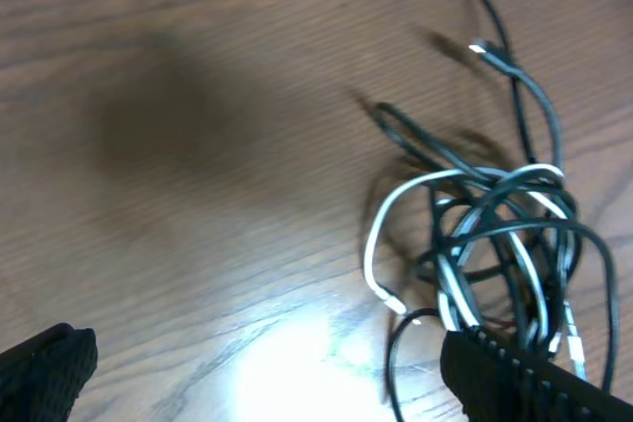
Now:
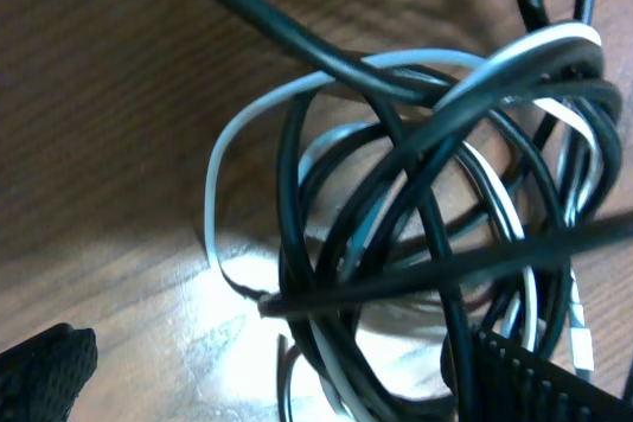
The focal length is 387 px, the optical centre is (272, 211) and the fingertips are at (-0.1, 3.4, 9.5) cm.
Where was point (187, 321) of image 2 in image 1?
[342, 298]
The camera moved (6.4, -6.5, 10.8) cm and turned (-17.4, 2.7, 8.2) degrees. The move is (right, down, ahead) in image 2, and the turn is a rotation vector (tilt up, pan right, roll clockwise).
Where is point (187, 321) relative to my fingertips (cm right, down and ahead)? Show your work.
Same point in image 1: (342, 298)
Lens distortion: small
Corrected for the turn = (342, 298) rotated by (17.4, -2.7, -8.2) degrees = (325, 170)
Shift in y = 170 - 321 = -151 px
Pixels from centre = 170 - 211 = -41 px
Depth = (focal length · move down - pixels from centre · move ahead) / shift = (387 · (-6.5) - (-41) · 10.8) / (-151) = (-2515.5 - (-442.8)) / (-151) = -2072.7 / (-151) = 13.7 cm
Right of the camera = (x - centre x) · depth / focal length = (187 - 272) · 13.7 / 387 = -3.0 cm
Down from the camera = (y - centre y) · depth / focal length = (321 - 211) · 13.7 / 387 = 3.9 cm
Offset = (right, down, depth) - fingertips = (-3.0, 3.9, 13.7) - (-0.1, 3.4, 9.5) = (-2.9, 0.5, 4.2) cm
Between the fingers? no
